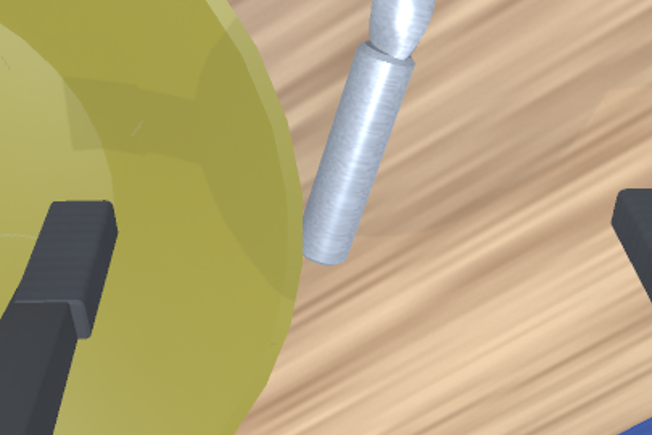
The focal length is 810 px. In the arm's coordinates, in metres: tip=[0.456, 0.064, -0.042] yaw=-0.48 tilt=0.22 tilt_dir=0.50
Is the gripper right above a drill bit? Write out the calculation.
Drill bit: pixel (401, 8)
Where the gripper would land: (323, 120)
Offset right in the image ≈ 0.013 m
Offset up in the image ≈ 0.026 m
Image right, in the arm's axes = (cos(yaw), sin(yaw)) = (cos(-0.48), sin(-0.48)) = (0.887, -0.462)
Image up, in the arm's axes = (-sin(yaw), cos(yaw)) = (0.462, 0.887)
Move = offset right × image right + offset up × image up = 0.013 × (0.887, -0.462) + 0.026 × (0.462, 0.887) = (0.024, 0.017) m
Target = tip + move = (0.456, 0.064) + (0.024, 0.017) = (0.480, 0.081) m
Length of the move = √(0.024² + 0.017²) = 0.029 m
Lined up (within 0.02 m)? 0.029 ≥ 0.02, so no
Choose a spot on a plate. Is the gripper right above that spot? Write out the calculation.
Plate: pixel (8, 107)
Where the gripper would land: (323, 120)
Offset right in the image ≈ -0.065 m
Offset up in the image ≈ 0.009 m
Image right, in the arm's axes = (cos(yaw), sin(yaw)) = (cos(-0.48), sin(-0.48)) = (0.887, -0.462)
Image up, in the arm's axes = (-sin(yaw), cos(yaw)) = (0.462, 0.887)
Move = offset right × image right + offset up × image up = -0.065 × (0.887, -0.462) + 0.009 × (0.462, 0.887) = (-0.053, 0.038) m
Target = tip + move = (0.456, 0.064) + (-0.053, 0.038) = (0.403, 0.102) m
Length of the move = √((-0.053)² + 0.038²) = 0.065 m
Lined up (within 0.02 m)? 0.065 ≥ 0.02, so no
